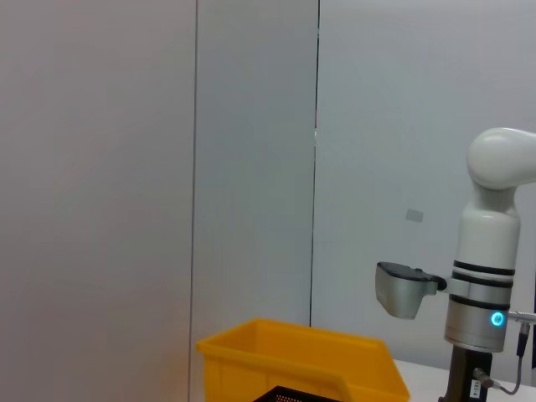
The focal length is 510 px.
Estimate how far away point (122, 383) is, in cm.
57.8
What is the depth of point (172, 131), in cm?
62.7
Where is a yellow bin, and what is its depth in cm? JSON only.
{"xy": [327, 374], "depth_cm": 51.9}
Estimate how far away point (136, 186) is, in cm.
57.4
